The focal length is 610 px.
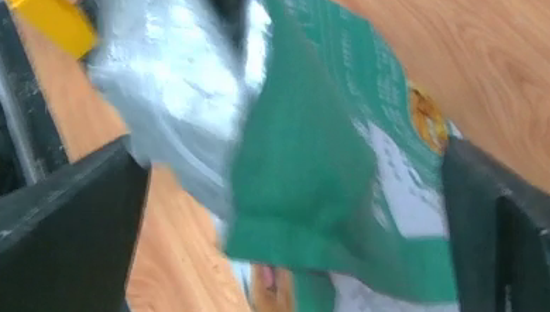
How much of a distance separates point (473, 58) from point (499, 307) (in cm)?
43.6

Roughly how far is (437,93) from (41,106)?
0.42 meters

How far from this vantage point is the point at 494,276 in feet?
0.34

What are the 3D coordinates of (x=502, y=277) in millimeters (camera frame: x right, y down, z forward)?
(37, 19, 98)

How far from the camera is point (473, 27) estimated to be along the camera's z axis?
1.681ft

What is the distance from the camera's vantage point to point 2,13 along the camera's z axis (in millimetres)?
754

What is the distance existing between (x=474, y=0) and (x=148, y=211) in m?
0.35

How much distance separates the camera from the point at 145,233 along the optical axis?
1.819ft

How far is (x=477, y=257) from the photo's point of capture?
0.11 meters

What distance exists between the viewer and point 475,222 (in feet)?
0.38

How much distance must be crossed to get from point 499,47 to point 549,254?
458 millimetres

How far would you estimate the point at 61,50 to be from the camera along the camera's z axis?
678 mm

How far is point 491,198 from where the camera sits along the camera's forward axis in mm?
102

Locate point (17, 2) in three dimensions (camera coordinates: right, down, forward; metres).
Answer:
(-0.239, -0.144, 0.564)
